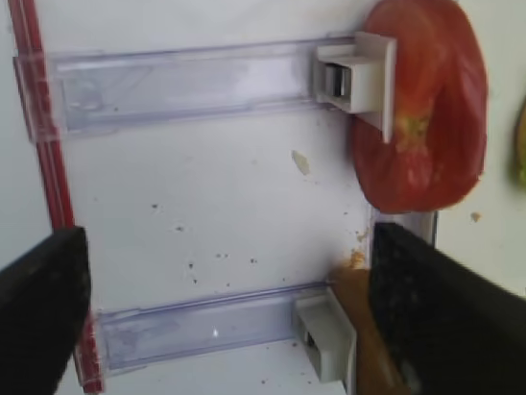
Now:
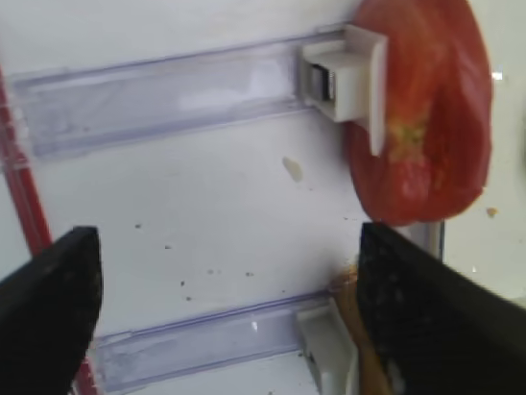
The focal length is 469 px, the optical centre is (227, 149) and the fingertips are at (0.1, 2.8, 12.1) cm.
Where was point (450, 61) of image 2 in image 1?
[452, 62]
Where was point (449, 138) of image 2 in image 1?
[449, 132]
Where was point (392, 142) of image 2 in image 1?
[398, 134]
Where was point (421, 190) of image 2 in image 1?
[424, 178]
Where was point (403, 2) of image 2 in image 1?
[411, 8]
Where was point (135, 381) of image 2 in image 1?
[137, 360]
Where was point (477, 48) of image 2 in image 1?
[474, 53]
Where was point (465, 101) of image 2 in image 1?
[465, 98]
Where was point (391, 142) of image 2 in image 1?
[398, 134]
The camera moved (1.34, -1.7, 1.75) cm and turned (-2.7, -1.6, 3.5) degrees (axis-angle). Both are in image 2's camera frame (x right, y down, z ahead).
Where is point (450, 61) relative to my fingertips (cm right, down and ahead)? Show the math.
Match in image 1: (452, 62)
Lens distortion: small
Without the rotation = (452, 62) rotated by (2.7, 1.6, -3.5) degrees = (464, 23)
Disparity in y = 23 - 61 = -38 px
Pixels from centre = 23 - 149 = -126 px
Depth = (focal length × move down - pixels from centre × move ahead) / disparity = (469 × (-1.7) - (-126) × 1.75) / (-38) = (-797.3 - (-220.5)) / (-38) = -576.8 / (-38) = 15.2 cm
Right of the camera = (x - centre x) × depth / focal length = (450 - 227) × 15.2 / 469 = 7.2 cm
Down from the camera = (y - centre y) × depth / focal length = (61 - 149) × 15.2 / 469 = -2.9 cm
Offset = (right, down, depth) - fingertips = (7.2, -2.9, 15.2) - (0.1, 2.8, 12.1) = (7.1, -5.7, 3.1) cm
Would closing now pinch that exact spot? no
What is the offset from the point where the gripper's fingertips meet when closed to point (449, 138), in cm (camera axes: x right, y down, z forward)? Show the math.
Match in image 1: (449, 132)
Lens distortion: small
Without the rotation = (449, 132) rotated by (2.7, 1.6, -3.5) degrees = (464, 95)
Disparity in y = 95 - 138 = -43 px
Pixels from centre = 95 - 149 = -54 px
Depth = (focal length × move down - pixels from centre × move ahead) / disparity = (469 × (-1.7) - (-54) × 1.75) / (-43) = (-797.3 - (-94.5)) / (-43) = -702.8 / (-43) = 16.3 cm
Right of the camera = (x - centre x) × depth / focal length = (449 - 227) × 16.3 / 469 = 7.7 cm
Down from the camera = (y - centre y) × depth / focal length = (138 - 149) × 16.3 / 469 = -0.4 cm
Offset = (right, down, depth) - fingertips = (7.7, -0.4, 16.3) - (0.1, 2.8, 12.1) = (7.6, -3.2, 4.2) cm
Would closing now pinch that exact spot? no
